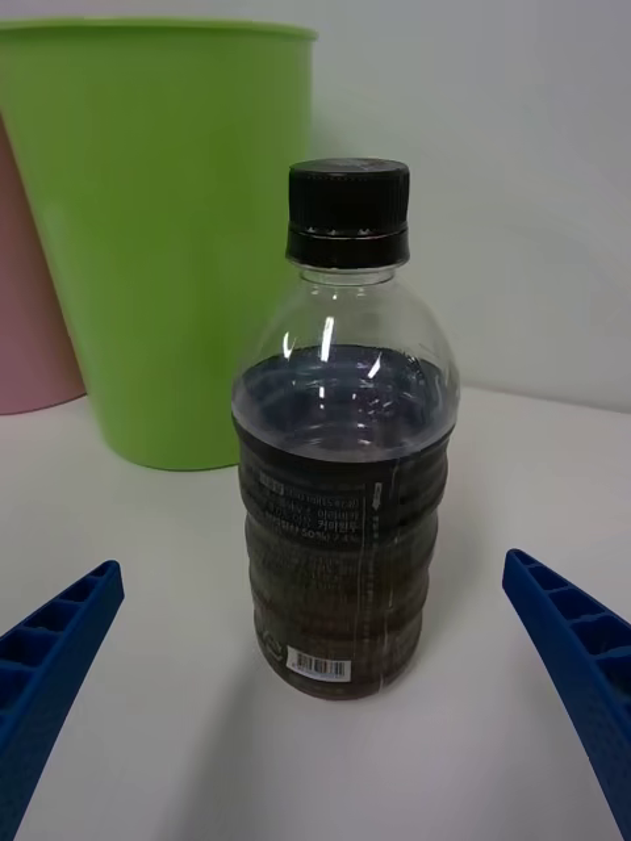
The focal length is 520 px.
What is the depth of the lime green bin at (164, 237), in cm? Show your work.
Real size ~ 21.9 cm
Edge pixels: (157, 20), (157, 468)
Size in pixels = 468 - 20 = 448 px
Depth = focal length * real size / size in pixels = 520 * 21.9 / 448 = 25.4 cm
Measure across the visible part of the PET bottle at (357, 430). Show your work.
Real size ~ 6.2 cm
Edge pixels: (232, 409), (447, 445)
Size in pixels = sqrt((447 - 232)**2 + (445 - 409)**2) = 218 px
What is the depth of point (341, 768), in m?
0.177
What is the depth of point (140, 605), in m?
0.234
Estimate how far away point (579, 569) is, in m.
0.248
